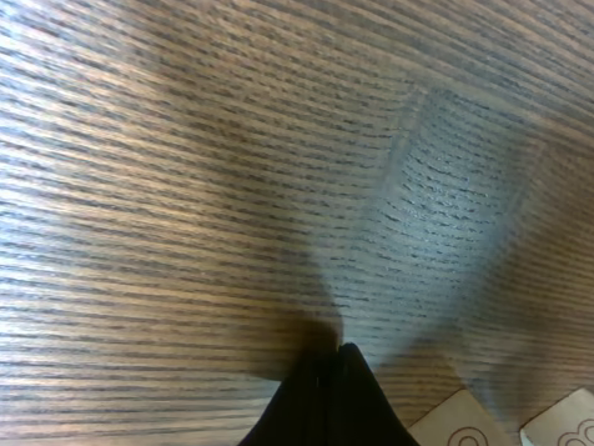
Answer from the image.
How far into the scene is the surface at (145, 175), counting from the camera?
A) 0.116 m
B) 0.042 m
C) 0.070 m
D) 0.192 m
C)
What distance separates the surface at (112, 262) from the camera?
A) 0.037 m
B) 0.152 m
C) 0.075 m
C)
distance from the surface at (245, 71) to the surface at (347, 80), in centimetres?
1.8 cm
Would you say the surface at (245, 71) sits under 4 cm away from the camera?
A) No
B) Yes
A)
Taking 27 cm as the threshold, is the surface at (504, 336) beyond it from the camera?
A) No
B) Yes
A)
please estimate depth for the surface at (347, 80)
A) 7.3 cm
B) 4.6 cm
A)
